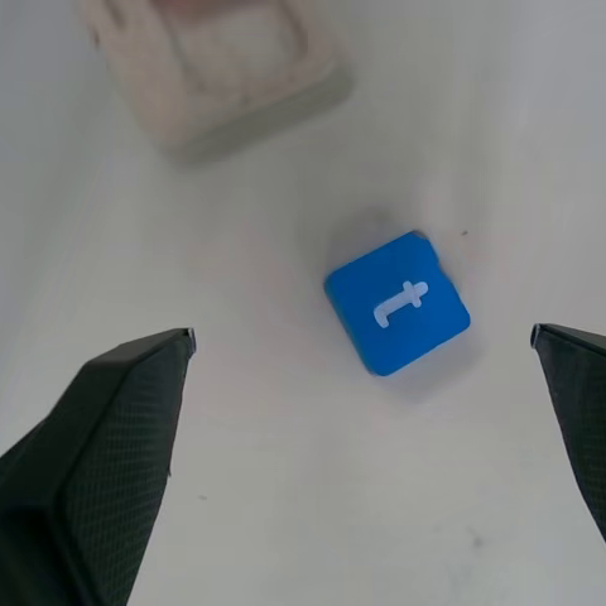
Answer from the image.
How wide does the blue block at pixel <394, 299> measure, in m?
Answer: ~0.034 m.
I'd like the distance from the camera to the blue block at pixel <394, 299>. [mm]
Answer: ~145 mm.
